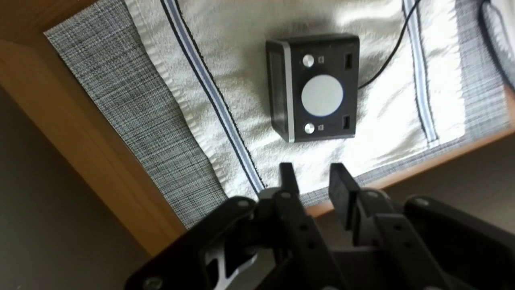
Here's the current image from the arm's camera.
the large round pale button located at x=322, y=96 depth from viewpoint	0.277m
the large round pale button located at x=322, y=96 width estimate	0.040m
